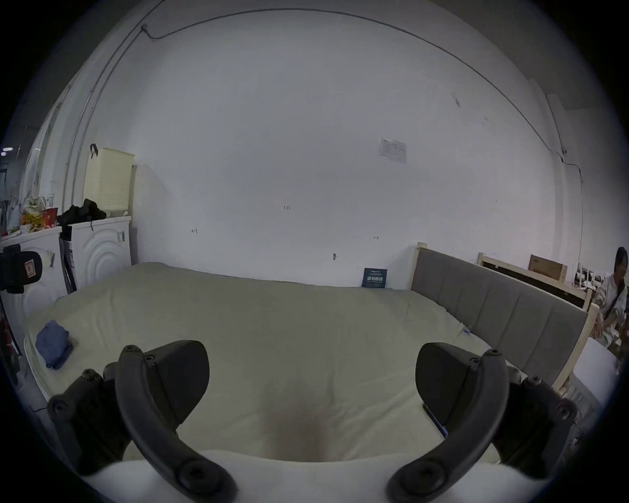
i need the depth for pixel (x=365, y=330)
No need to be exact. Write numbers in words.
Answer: sixty-seven centimetres
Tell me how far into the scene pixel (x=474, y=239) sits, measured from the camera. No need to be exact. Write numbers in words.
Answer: one hundred twenty-six centimetres
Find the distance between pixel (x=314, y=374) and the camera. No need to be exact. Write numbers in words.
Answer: forty-four centimetres
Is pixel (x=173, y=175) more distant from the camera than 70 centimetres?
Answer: yes
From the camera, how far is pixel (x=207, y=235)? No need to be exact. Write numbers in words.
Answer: one hundred thirteen centimetres
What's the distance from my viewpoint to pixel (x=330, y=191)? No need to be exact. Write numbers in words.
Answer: one hundred thirteen centimetres
